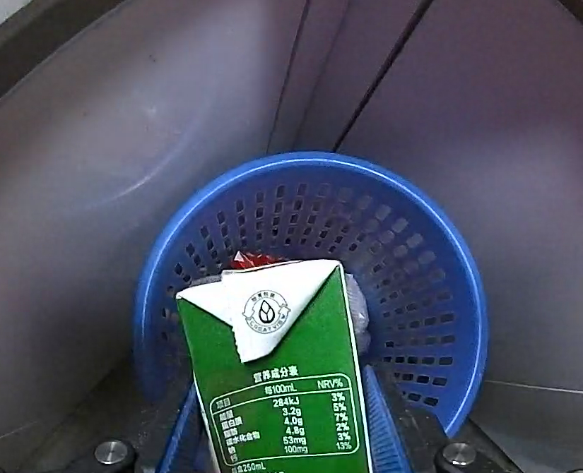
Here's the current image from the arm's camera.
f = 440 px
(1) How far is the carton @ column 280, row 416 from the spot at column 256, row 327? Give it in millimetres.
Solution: 23 mm
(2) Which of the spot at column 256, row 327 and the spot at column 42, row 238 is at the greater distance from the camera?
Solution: The spot at column 42, row 238
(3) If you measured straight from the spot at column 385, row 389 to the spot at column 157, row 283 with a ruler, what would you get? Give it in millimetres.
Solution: 215 mm
